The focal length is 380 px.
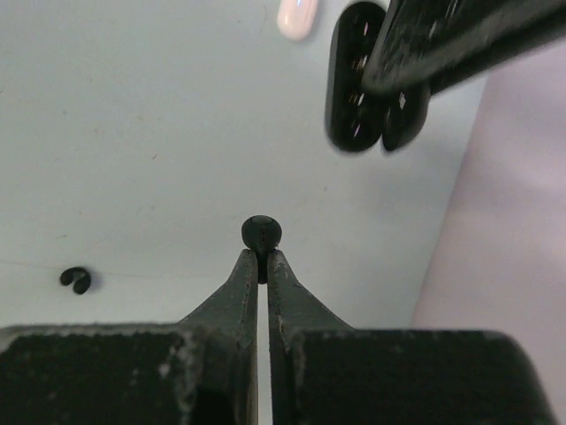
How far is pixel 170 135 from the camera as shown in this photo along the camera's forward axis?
36.6 centimetres

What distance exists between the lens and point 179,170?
377 mm

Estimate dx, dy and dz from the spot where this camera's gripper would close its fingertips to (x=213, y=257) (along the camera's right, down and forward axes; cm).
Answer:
(-6.9, 3.1, 26.3)

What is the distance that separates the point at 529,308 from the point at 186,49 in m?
0.509

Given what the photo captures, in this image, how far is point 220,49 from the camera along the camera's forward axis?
378 mm

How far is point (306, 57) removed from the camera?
17.06 inches

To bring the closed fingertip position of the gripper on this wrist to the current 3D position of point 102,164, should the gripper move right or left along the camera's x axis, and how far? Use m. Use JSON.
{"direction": "left", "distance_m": 0.157}

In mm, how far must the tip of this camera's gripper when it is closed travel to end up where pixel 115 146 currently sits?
253

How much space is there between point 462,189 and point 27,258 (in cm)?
58.5

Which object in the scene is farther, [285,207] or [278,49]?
[285,207]

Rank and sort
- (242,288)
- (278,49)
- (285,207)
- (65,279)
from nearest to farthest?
(242,288)
(65,279)
(278,49)
(285,207)

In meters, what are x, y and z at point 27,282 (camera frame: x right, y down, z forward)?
(-0.224, 0.061, 0.321)

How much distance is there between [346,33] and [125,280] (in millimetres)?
305

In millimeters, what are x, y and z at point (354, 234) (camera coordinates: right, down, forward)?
(95, 29, 518)

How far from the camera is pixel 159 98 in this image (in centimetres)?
35.5

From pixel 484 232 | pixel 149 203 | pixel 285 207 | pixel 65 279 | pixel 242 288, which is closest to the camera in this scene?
pixel 242 288

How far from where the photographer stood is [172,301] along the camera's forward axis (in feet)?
1.298

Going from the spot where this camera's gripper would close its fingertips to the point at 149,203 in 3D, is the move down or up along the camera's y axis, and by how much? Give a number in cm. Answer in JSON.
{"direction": "up", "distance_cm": 2.7}

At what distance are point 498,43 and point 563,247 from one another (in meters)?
0.446

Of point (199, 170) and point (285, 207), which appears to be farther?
point (285, 207)

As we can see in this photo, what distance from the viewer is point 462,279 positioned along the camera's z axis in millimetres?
573

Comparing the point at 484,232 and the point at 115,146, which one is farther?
the point at 484,232

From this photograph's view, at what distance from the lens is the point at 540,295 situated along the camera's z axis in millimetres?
487

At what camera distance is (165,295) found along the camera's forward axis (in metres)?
0.390

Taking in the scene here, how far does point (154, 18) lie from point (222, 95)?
0.092 m

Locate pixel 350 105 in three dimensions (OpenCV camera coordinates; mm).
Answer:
(29, -46, 166)

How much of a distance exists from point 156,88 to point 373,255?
361 mm
